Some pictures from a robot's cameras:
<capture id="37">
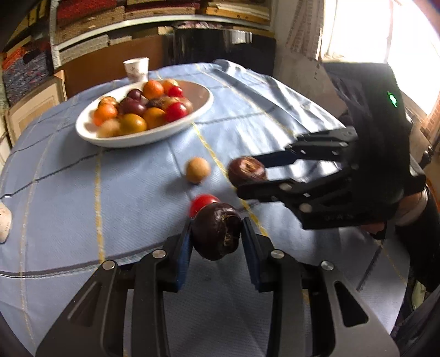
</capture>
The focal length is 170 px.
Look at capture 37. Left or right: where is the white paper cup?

left

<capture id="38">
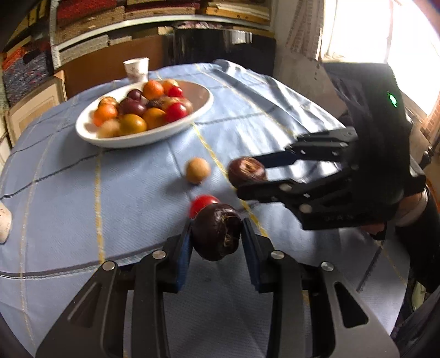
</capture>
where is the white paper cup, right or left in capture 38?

left

